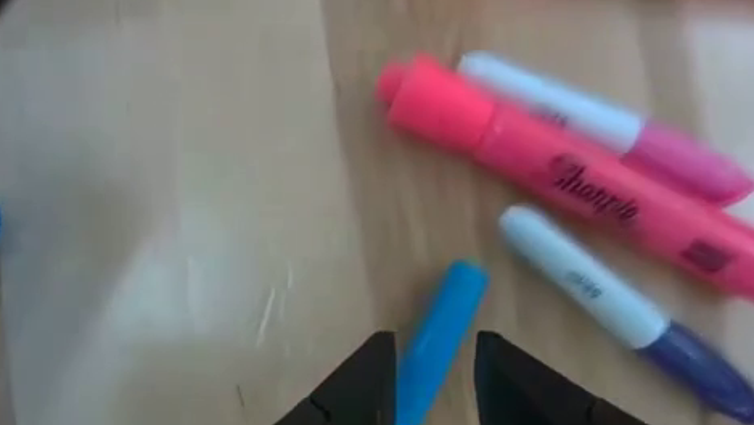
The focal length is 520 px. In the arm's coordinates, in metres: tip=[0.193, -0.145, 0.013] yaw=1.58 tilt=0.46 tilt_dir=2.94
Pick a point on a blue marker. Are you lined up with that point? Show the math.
Blue marker: pixel (436, 354)
Spot straight below the gripper: (423, 352)
Gap right in the image ≈ 0.003 m
Gap up in the image ≈ 0.000 m
Image right, in the arm's axes = (cos(yaw), sin(yaw)) = (cos(1.58), sin(1.58)) = (-0.009, 1.000)
Image up, in the arm's axes = (-sin(yaw), cos(yaw)) = (-1.000, -0.009)
Move = gap right × image right + gap up × image up = 0.003 × (-0.009, 1.000) + 0.000 × (-1.000, -0.009) = (0.000, 0.003) m
Target = tip + move = (0.193, -0.145) + (0.000, 0.003) = (0.193, -0.142) m
Length of the move = √(0.000² + 0.003²) = 0.003 m
Lined up (within 0.02 m)? 0.003 < 0.02, so yes
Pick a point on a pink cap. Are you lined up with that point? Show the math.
Pink cap: pixel (695, 165)
Spot straight below the gripper: (423, 352)
Gap right in the image ≈ 0.073 m
Gap up in the image ≈ 0.049 m
Image right, in the arm's axes = (cos(yaw), sin(yaw)) = (cos(1.58), sin(1.58)) = (-0.009, 1.000)
Image up, in the arm's axes = (-sin(yaw), cos(yaw)) = (-1.000, -0.009)
Move = gap right × image right + gap up × image up = 0.073 × (-0.009, 1.000) + 0.049 × (-1.000, -0.009) = (-0.050, 0.073) m
Target = tip + move = (0.193, -0.145) + (-0.050, 0.073) = (0.143, -0.072) m
Length of the move = √((-0.050)² + 0.073²) = 0.088 m
Lined up (within 0.02 m)? 0.088 ≥ 0.02, so no
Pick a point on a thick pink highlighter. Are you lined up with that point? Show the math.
Thick pink highlighter: pixel (589, 184)
Spot straight below the gripper: (423, 352)
Gap right in the image ≈ 0.041 m
Gap up in the image ≈ 0.042 m
Image right, in the arm's axes = (cos(yaw), sin(yaw)) = (cos(1.58), sin(1.58)) = (-0.009, 1.000)
Image up, in the arm's axes = (-sin(yaw), cos(yaw)) = (-1.000, -0.009)
Move = gap right × image right + gap up × image up = 0.041 × (-0.009, 1.000) + 0.042 × (-1.000, -0.009) = (-0.042, 0.041) m
Target = tip + move = (0.193, -0.145) + (-0.042, 0.041) = (0.151, -0.104) m
Length of the move = √((-0.042)² + 0.041²) = 0.059 m
Lined up (within 0.02 m)? 0.059 ≥ 0.02, so no
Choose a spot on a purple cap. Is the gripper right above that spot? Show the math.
Purple cap: pixel (703, 372)
Spot straight below the gripper: (423, 352)
Gap right in the image ≈ 0.074 m
Gap up in the image ≈ -0.006 m
Image right, in the arm's axes = (cos(yaw), sin(yaw)) = (cos(1.58), sin(1.58)) = (-0.009, 1.000)
Image up, in the arm's axes = (-sin(yaw), cos(yaw)) = (-1.000, -0.009)
Move = gap right × image right + gap up × image up = 0.074 × (-0.009, 1.000) + (-0.006) × (-1.000, -0.009) = (0.005, 0.074) m
Target = tip + move = (0.193, -0.145) + (0.005, 0.074) = (0.198, -0.071) m
Length of the move = √(0.005² + 0.074²) = 0.074 m
Lined up (within 0.02 m)? 0.074 ≥ 0.02, so no
